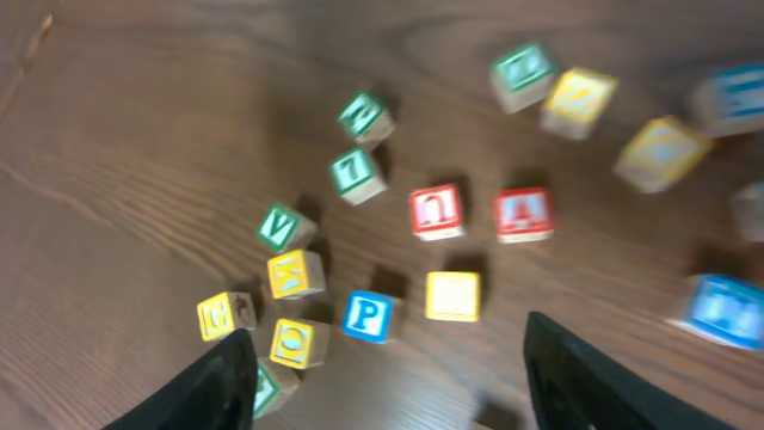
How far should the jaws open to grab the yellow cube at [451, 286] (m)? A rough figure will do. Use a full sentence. The physical width of the yellow cube at [451, 286] comes out to 0.03 meters.
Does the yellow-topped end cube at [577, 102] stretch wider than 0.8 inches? yes
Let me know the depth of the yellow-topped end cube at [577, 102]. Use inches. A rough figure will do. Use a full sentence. The distance from the camera to the yellow-topped end cube at [577, 102] is 10 inches.
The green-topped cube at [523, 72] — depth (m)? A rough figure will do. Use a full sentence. From the lens, the green-topped cube at [523, 72] is about 0.26 meters away.
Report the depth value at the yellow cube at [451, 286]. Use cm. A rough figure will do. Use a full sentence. The z-distance from the camera to the yellow cube at [451, 286] is 25 centimeters.
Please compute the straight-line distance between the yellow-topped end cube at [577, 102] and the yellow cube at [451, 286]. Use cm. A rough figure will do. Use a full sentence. The 3D distance between the yellow-topped end cube at [577, 102] and the yellow cube at [451, 286] comes to 14 centimeters.
